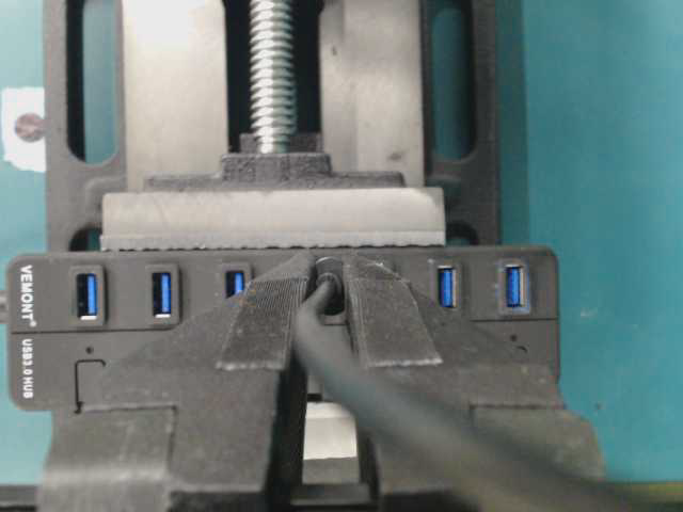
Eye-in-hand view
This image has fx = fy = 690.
Operator: In this picture, how far from the camera is the spot at [669, 252]?
Robot: Maybe 0.276 metres.
Operator: For the spot at [290, 205] and the spot at [109, 177], whose distance to the camera is larger?
Robot: The spot at [109, 177], it's more distant.
Operator: Are the camera and the spot at [592, 108] separated by more than 0.7 metres? Reply YES or NO.
Robot: NO
Operator: does the spot at [311, 234] sit further than 0.1 metres away from the lens
Reply YES or NO.
Robot: YES
